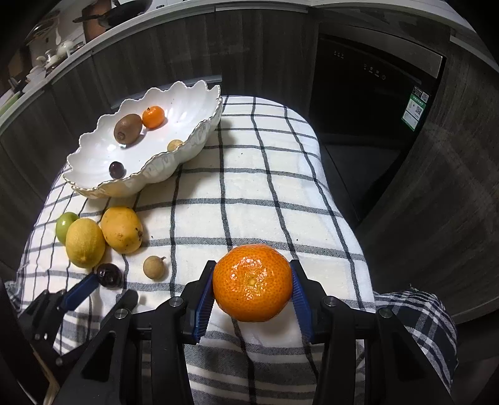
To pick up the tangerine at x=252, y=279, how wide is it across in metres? 0.042 meters
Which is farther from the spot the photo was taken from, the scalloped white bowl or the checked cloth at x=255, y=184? the scalloped white bowl
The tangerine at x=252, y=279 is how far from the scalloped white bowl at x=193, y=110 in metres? 0.328 meters
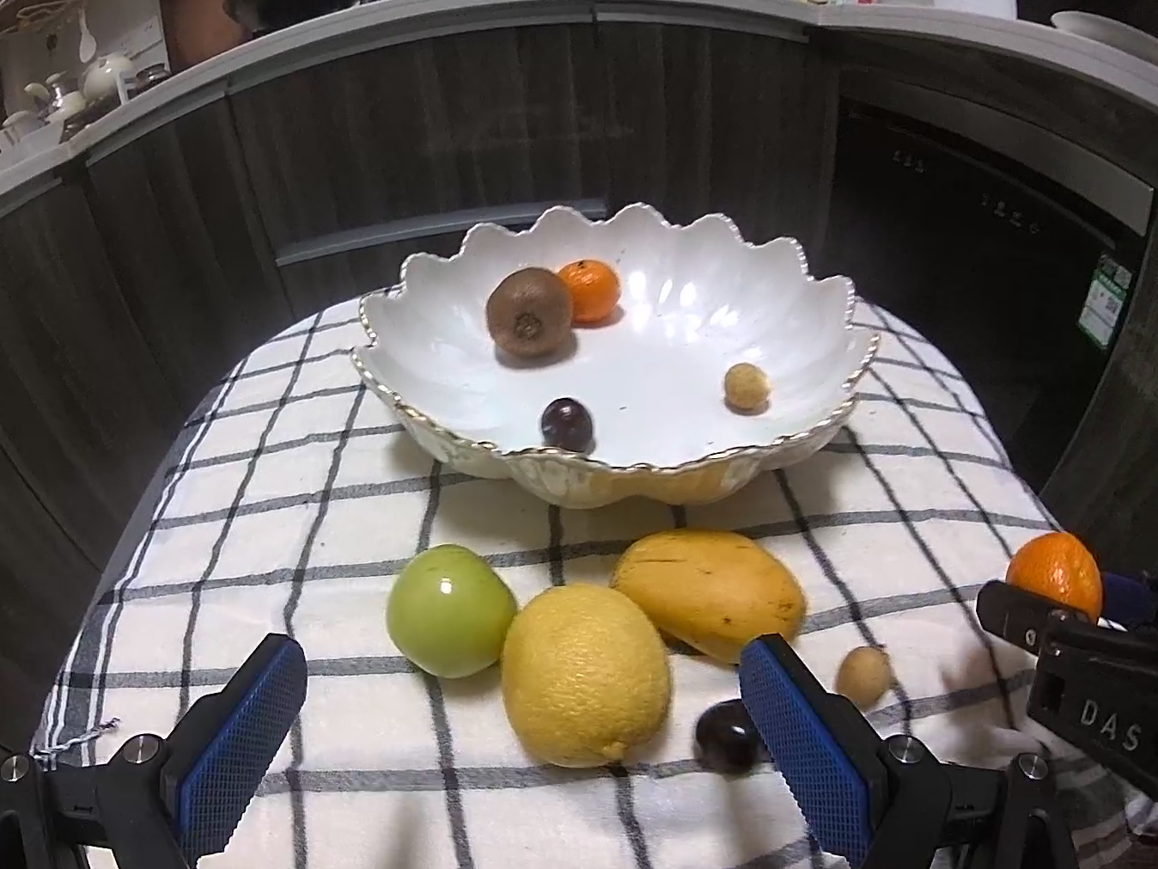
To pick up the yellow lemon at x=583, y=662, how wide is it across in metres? 0.051 meters
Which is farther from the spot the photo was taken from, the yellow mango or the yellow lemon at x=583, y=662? the yellow mango
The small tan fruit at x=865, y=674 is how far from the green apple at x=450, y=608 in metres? 0.153 meters
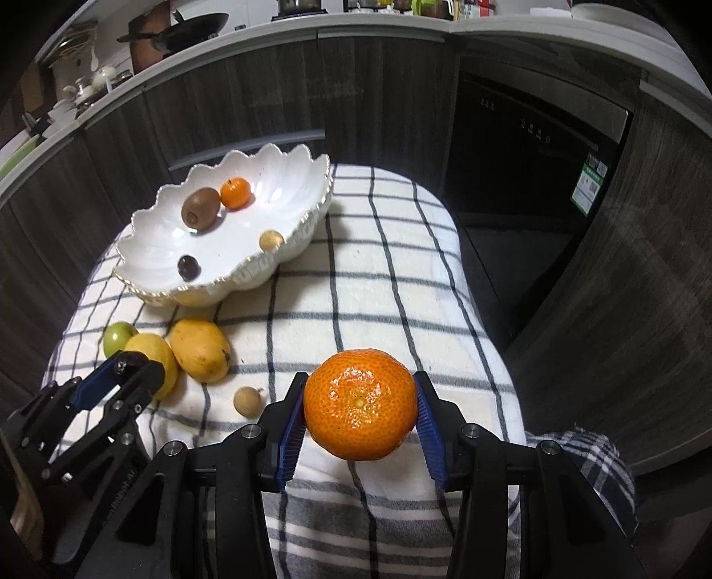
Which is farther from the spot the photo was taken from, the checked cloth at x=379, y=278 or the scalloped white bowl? the scalloped white bowl
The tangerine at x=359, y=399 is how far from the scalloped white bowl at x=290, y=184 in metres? 0.336 meters
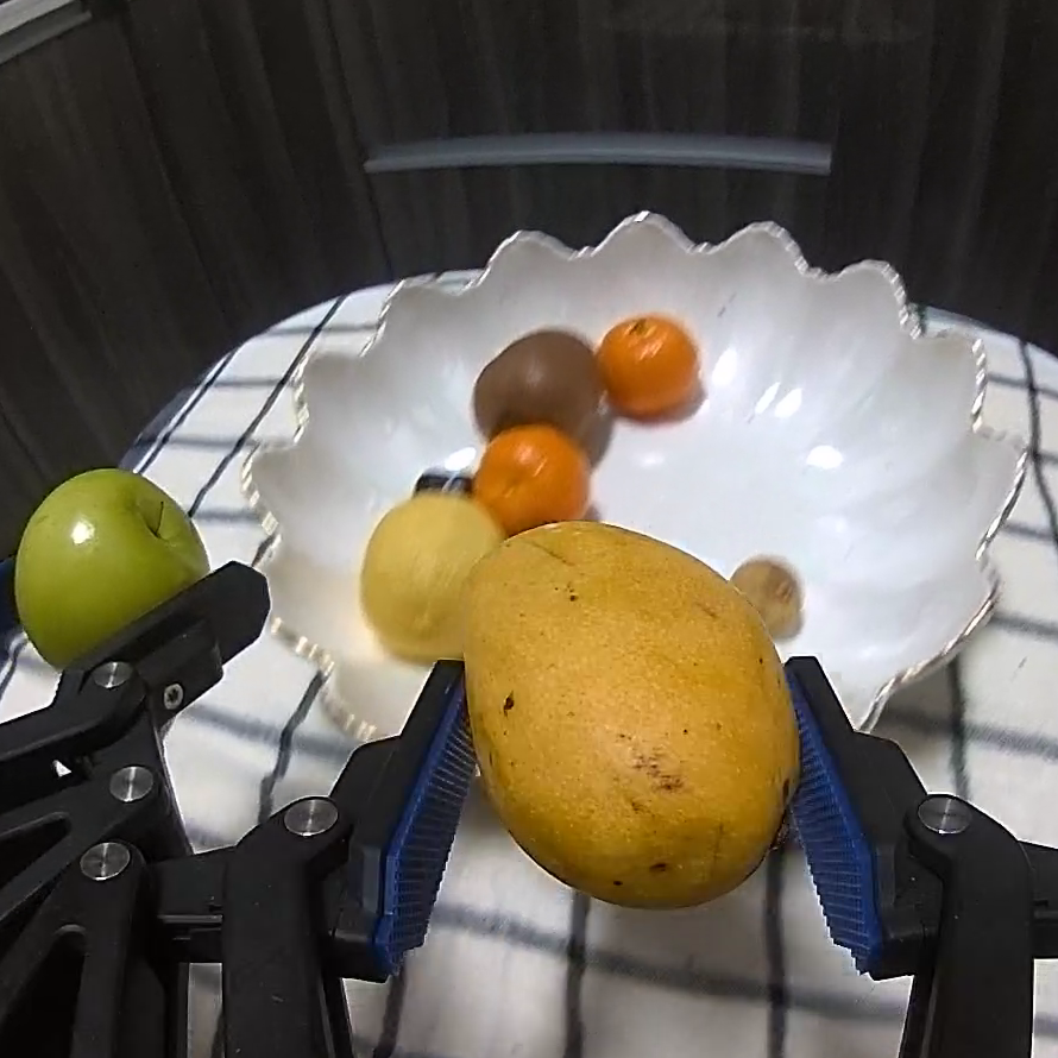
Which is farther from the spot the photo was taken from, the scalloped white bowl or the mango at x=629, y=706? the scalloped white bowl
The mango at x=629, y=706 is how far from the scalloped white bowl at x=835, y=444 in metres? 0.246 meters
